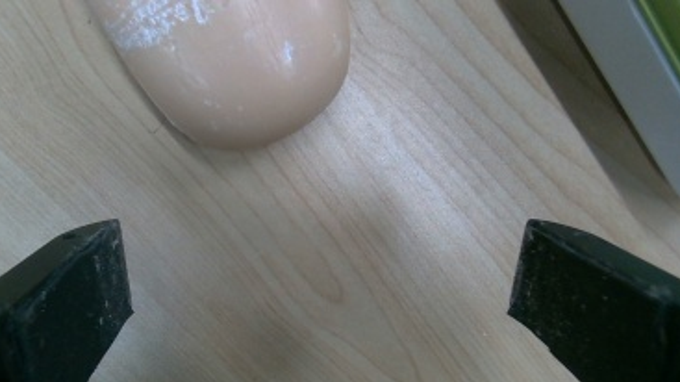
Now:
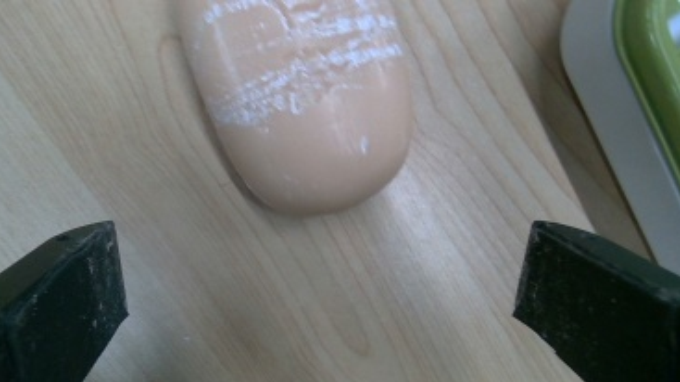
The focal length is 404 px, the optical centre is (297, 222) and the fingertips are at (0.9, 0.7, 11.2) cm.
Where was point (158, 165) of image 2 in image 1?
[78, 118]
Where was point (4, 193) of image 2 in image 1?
out of view
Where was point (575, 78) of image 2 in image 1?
out of view
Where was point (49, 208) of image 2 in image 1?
out of view
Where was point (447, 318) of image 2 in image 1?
[424, 249]
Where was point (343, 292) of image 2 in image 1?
[305, 234]
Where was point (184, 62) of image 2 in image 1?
out of view
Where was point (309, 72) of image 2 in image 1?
out of view
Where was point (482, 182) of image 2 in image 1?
[445, 93]
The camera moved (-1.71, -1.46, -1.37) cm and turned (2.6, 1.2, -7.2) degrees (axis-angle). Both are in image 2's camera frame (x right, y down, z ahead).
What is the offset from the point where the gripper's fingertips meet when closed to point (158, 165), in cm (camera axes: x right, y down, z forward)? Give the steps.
Match in image 1: (78, 118)
Lens distortion: small
Corrected for the turn = (78, 118) rotated by (-2.6, -1.2, 7.2) degrees = (83, 109)
Parallax in x = 83 − 158 = -75 px
Pixels from centre = 83 − 297 = -214 px
Depth = (focal length × move right − pixels from centre × move ahead) ÷ parallax = (404 × (-1.71) − (-214) × (-1.37)) ÷ (-75) = (-690.84 − 293.18) ÷ (-75) = -984.02 ÷ (-75) = 13.1 cm
Right of the camera = (x − centre x) × depth ÷ focal length = (158 − 297) × 13.1 ÷ 404 = -4.5 cm
Down from the camera = (y − centre y) × depth ÷ focal length = (165 − 222) × 13.1 ÷ 404 = -1.8 cm
Offset = (right, down, depth) − fingertips = (-4.5, -1.8, 13.1) − (0.9, 0.7, 11.2) = (-5.4, -2.5, 1.9) cm
Between the fingers? no
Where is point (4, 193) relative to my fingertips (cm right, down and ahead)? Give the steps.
Match in image 1: out of view, so can't triangulate
Depth by eye ≈ 12.7 cm
Right of the camera = (x − centre x) × depth ÷ focal length = (4 − 297) × 12.7 ÷ 404 = -9.2 cm
Down from the camera = (y − centre y) × depth ÷ focal length = (193 − 222) × 12.7 ÷ 404 = -0.9 cm
Offset = (right, down, depth) − fingertips = (-9.2, -0.9, 12.7) − (0.9, 0.7, 11.2) = (-10.1, -1.6, 1.5) cm
Between the fingers? no
